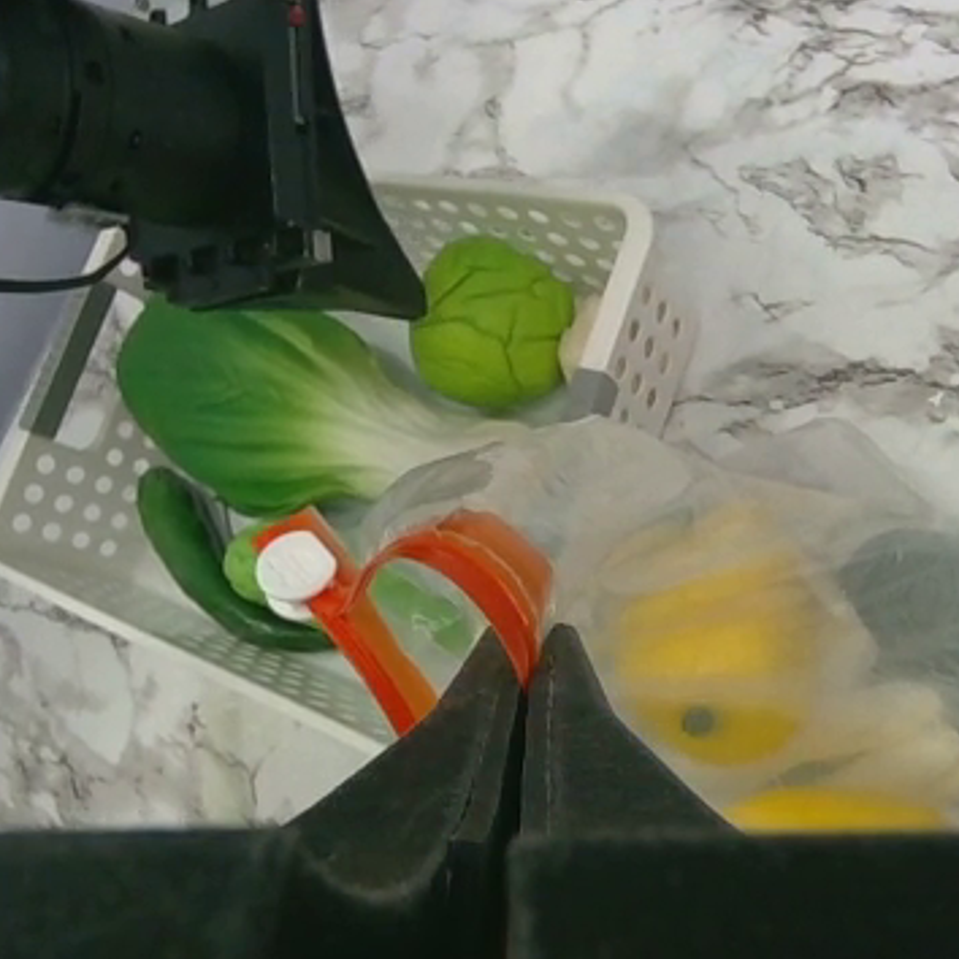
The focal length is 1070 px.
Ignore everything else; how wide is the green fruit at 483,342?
5.2 centimeters.
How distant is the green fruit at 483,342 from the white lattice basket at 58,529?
23.2 centimeters.
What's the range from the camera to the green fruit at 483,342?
41.6 centimeters.
